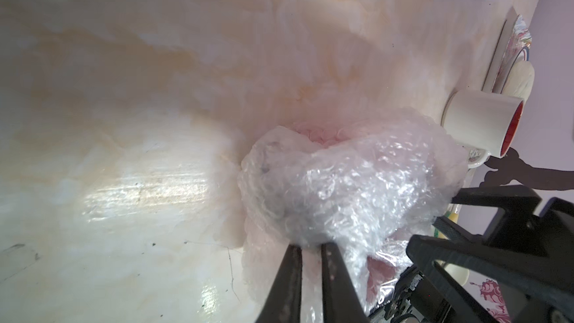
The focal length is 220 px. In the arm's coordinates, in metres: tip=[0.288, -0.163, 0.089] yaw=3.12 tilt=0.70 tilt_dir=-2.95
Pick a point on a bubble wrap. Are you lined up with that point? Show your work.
Bubble wrap: pixel (358, 188)
Going straight down, the gripper lands at: (307, 256)
Error right in the picture ≈ 0.032 m
Error up in the picture ≈ 0.020 m
Picture right, in the arm's axes = (cos(yaw), sin(yaw)) = (cos(3.12), sin(3.12)) = (-1.000, 0.022)
Picture up, in the arm's axes = (-sin(yaw), cos(yaw)) = (-0.022, -1.000)
Move = error right × picture right + error up × picture up = 0.032 × (-1.000, 0.022) + 0.020 × (-0.022, -1.000) = (-0.032, -0.019) m
Target = tip + move = (0.288, -0.163) + (-0.032, -0.019) = (0.256, -0.182) m
Distance to move = √((-0.032)² + (-0.019)²) = 0.037 m
Lined up (within 0.02 m)? 0.037 ≥ 0.02, so no
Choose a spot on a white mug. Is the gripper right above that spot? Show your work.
White mug: pixel (481, 117)
Going straight down, the gripper lands at: (307, 256)
Error right in the picture ≈ 0.330 m
Error up in the picture ≈ -0.006 m (as if seen from straight overhead; perspective puts the point's pixel above the landing spot)
Picture right, in the arm's axes = (cos(yaw), sin(yaw)) = (cos(3.12), sin(3.12)) = (-1.000, 0.022)
Picture up, in the arm's axes = (-sin(yaw), cos(yaw)) = (-0.022, -1.000)
Move = error right × picture right + error up × picture up = 0.330 × (-1.000, 0.022) + (-0.006) × (-0.022, -1.000) = (-0.330, 0.013) m
Target = tip + move = (0.288, -0.163) + (-0.330, 0.013) = (-0.042, -0.150) m
Distance to move = √((-0.330)² + 0.013²) = 0.330 m
Lined up (within 0.02 m)? 0.330 ≥ 0.02, so no
